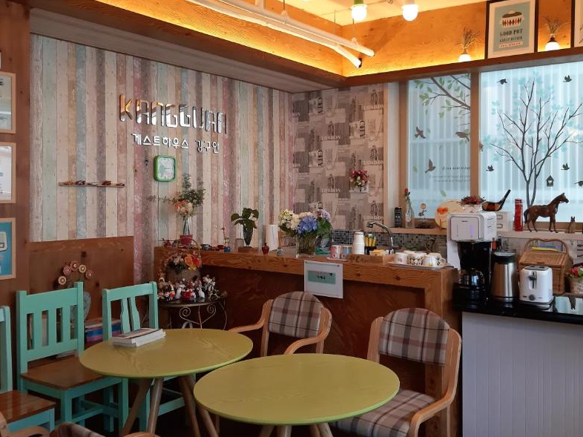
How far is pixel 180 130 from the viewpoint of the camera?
535 cm

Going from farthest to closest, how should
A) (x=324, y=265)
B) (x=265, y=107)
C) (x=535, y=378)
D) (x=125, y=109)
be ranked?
1. (x=265, y=107)
2. (x=125, y=109)
3. (x=324, y=265)
4. (x=535, y=378)

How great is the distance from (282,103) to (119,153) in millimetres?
2398

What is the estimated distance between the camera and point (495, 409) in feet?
11.6

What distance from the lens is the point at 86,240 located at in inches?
179

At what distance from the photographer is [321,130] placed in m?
6.69

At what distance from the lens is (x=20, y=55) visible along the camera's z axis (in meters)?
3.62

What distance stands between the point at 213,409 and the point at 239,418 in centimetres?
14

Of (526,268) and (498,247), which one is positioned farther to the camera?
(498,247)

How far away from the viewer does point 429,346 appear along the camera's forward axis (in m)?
3.24

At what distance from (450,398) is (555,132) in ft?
11.7

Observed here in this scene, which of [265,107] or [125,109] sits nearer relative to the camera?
[125,109]

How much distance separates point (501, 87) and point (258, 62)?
2.51 m

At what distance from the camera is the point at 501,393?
350 centimetres

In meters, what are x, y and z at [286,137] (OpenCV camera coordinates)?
(-0.05, -0.94, 6.75)

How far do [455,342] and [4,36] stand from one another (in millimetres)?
3175

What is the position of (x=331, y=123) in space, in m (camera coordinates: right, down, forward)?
(0.45, -1.08, 6.62)

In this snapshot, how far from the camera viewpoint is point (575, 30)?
16.5 ft

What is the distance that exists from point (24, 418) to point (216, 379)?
1060 mm

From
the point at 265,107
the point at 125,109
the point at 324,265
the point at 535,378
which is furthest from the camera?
the point at 265,107

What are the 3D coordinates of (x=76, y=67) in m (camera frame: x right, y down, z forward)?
(-1.67, -1.17, 4.54)

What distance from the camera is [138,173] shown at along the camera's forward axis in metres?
4.99

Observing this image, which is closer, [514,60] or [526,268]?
[526,268]
